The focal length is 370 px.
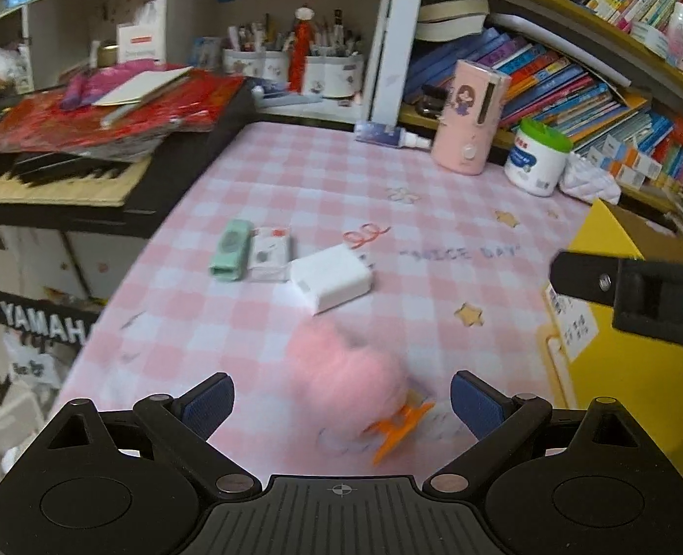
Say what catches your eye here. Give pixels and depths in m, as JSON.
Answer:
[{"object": "pink checked table", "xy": [254, 185], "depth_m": 0.397}, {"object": "green case", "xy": [231, 249], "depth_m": 0.286}, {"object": "pink fluffy clip", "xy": [350, 391], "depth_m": 0.167}, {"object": "yellow box", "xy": [637, 381], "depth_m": 0.177}, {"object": "white charger", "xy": [333, 281], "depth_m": 0.268}, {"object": "white case", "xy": [269, 256], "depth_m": 0.292}]

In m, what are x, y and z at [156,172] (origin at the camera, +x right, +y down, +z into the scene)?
(-0.208, -0.119, 0.363)

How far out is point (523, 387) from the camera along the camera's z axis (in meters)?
0.247

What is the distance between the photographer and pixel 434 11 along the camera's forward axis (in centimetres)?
45.4

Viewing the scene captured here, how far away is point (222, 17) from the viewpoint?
650 millimetres

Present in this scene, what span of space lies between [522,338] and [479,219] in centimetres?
17.9

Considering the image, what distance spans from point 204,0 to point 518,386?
0.857m

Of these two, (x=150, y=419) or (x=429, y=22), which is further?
(x=429, y=22)

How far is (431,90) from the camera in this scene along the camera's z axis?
552 mm

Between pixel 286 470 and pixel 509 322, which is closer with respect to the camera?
pixel 286 470

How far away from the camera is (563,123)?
0.574 metres

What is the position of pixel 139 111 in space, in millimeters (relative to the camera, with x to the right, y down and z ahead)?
(-265, -220, 393)

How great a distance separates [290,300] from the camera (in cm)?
28.1

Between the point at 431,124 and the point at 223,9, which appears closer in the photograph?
the point at 431,124

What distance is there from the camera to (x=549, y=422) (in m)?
0.081

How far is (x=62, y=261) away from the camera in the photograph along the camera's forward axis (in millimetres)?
862

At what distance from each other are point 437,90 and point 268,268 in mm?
464

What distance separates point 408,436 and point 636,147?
31.06 inches
